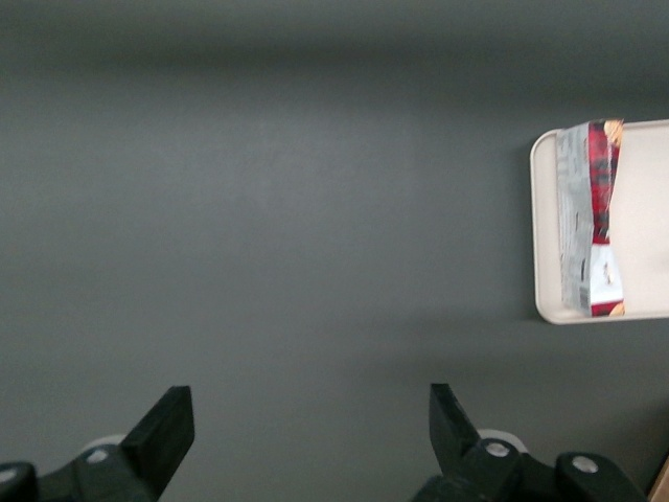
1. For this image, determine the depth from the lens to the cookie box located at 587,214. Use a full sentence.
Seen from the camera, the cookie box located at 587,214 lies at a depth of 0.513 m.
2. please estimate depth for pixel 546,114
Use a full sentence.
Pixel 546,114 has a depth from the camera of 0.554 m.
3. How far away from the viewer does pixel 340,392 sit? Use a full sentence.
From the lens, pixel 340,392 is about 0.604 m away.
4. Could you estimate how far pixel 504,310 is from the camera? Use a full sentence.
Pixel 504,310 appears at a camera distance of 0.580 m.
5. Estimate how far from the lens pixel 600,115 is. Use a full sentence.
The depth of pixel 600,115 is 0.550 m.
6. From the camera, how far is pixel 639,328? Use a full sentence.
From the viewpoint of this photo, pixel 639,328 is 0.572 m away.
